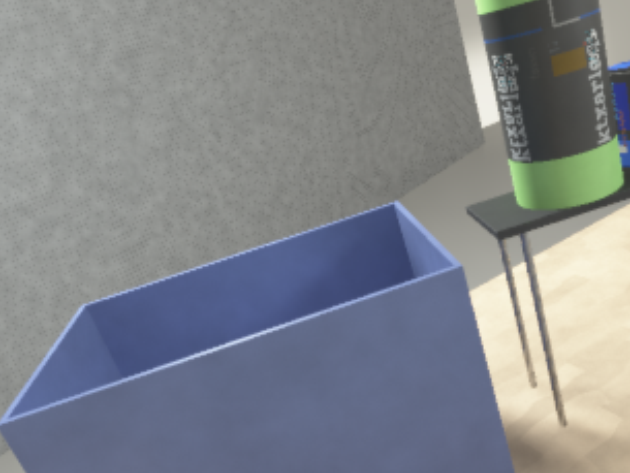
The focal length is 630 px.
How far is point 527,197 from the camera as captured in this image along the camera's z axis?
0.500 m

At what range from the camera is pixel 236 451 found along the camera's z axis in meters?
0.413

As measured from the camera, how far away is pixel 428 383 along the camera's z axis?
16.23 inches

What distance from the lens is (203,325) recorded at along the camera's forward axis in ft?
1.955

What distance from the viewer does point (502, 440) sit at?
430 mm

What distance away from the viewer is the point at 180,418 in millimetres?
403

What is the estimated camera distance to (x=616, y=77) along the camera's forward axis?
0.501 meters

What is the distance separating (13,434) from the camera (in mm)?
396
